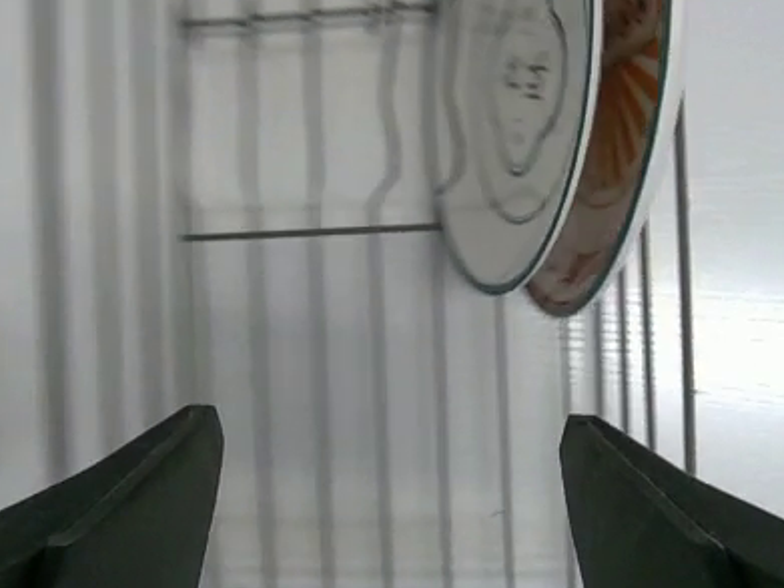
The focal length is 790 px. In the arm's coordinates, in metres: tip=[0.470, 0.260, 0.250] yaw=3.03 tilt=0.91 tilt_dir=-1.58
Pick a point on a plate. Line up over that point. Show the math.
Plate: at (516, 37)
Spot straight below the gripper: (460, 382)
Error right in the image ≈ 0.029 m
Error up in the image ≈ 0.144 m
Image right, in the arm's axes = (cos(yaw), sin(yaw)) = (cos(3.03), sin(3.03)) = (-0.994, 0.111)
Image up, in the arm's axes = (-sin(yaw), cos(yaw)) = (-0.111, -0.994)
Move = error right × image right + error up × image up = 0.029 × (-0.994, 0.111) + 0.144 × (-0.111, -0.994) = (-0.045, -0.140) m
New position = tip + move = (0.470, 0.260) + (-0.045, -0.140) = (0.425, 0.120) m
Distance to move = √((-0.045)² + (-0.140)²) = 0.147 m
Lined up before the move (within 0.02 m)? 0.147 ≥ 0.02, so no
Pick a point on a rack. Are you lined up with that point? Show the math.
Rack: at (245, 257)
Spot straight below the gripper: (460, 382)
Error right in the image ≈ -0.113 m
Error up in the image ≈ 0.067 m
Image right, in the arm's axes = (cos(yaw), sin(yaw)) = (cos(3.03), sin(3.03)) = (-0.994, 0.111)
Image up, in the arm's axes = (-sin(yaw), cos(yaw)) = (-0.111, -0.994)
Move = error right × image right + error up × image up = -0.113 × (-0.994, 0.111) + 0.067 × (-0.111, -0.994) = (0.105, -0.079) m
New position = tip + move = (0.470, 0.260) + (0.105, -0.079) = (0.575, 0.181) m
Distance to move = √(0.105² + (-0.079)²) = 0.131 m
Lined up (within 0.02 m)? 0.131 ≥ 0.02, so no
